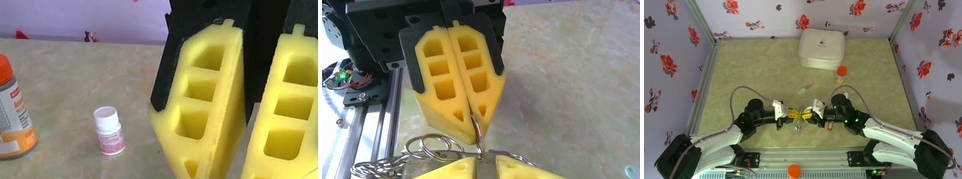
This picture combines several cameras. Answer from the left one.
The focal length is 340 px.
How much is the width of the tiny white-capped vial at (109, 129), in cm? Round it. 3 centimetres.
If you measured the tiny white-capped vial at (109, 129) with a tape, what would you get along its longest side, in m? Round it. 0.06 metres.
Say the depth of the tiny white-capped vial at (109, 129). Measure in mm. 371 millimetres.
